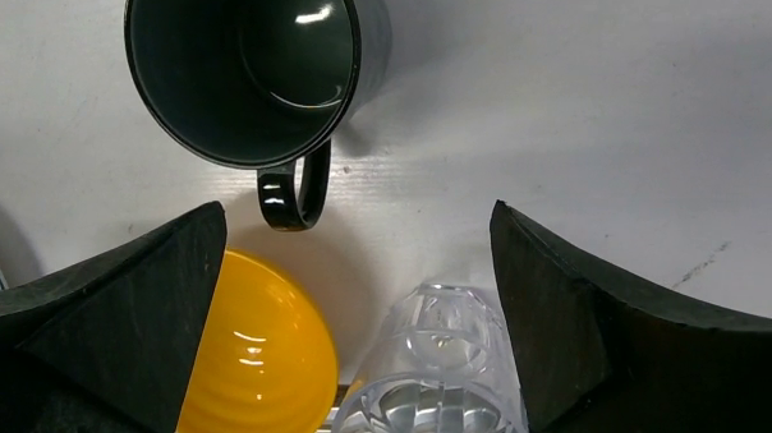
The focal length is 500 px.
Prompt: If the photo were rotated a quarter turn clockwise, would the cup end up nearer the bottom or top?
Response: Top

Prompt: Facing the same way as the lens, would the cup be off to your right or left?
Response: Left

